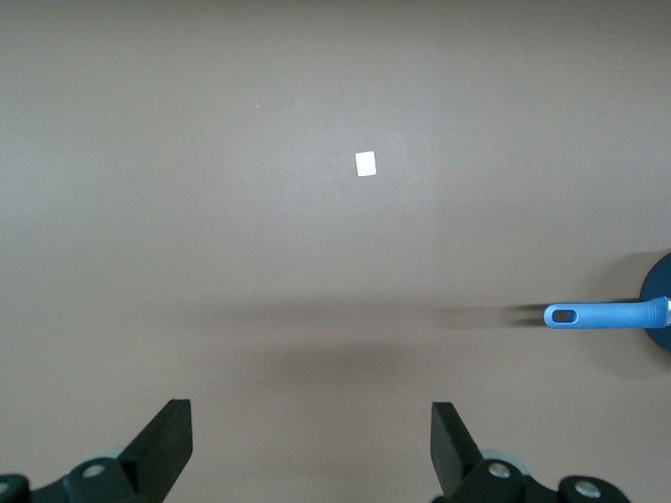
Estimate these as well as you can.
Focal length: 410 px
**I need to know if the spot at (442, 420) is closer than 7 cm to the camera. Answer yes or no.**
no

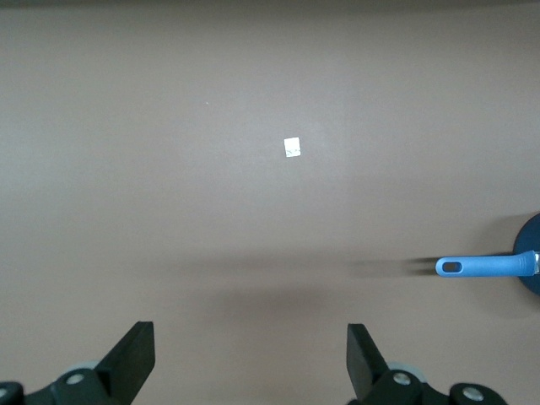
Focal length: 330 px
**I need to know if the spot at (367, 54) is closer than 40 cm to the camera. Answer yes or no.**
no

